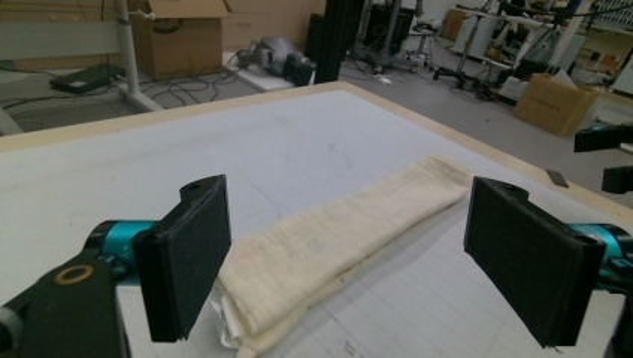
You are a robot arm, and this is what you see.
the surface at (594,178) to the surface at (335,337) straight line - 249 cm
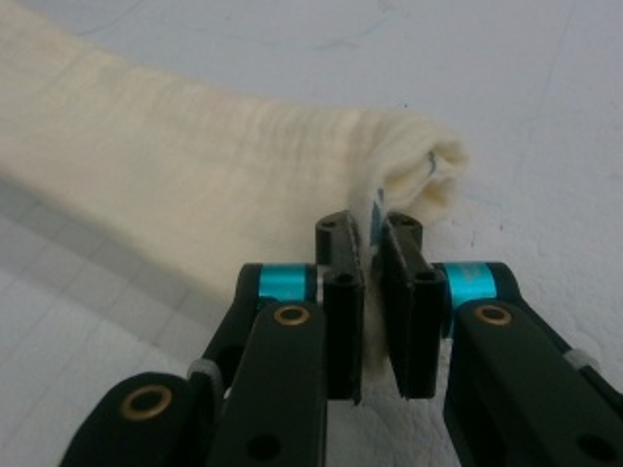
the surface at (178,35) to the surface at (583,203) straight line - 19 cm
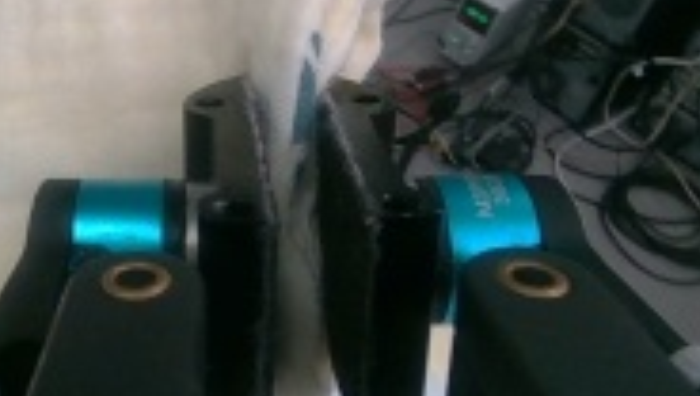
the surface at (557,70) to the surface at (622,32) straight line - 15 cm
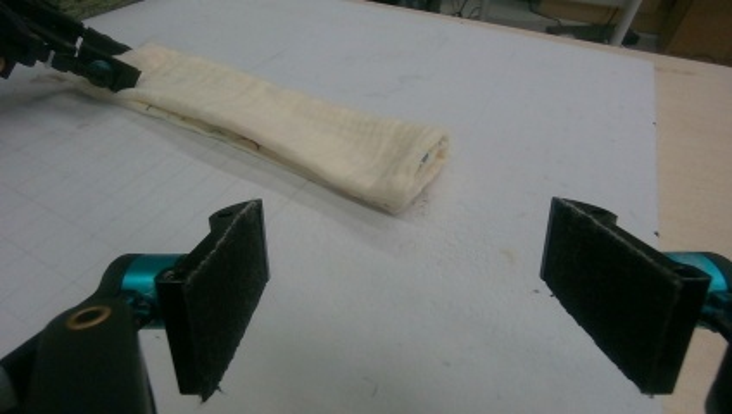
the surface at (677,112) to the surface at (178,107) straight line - 39 cm
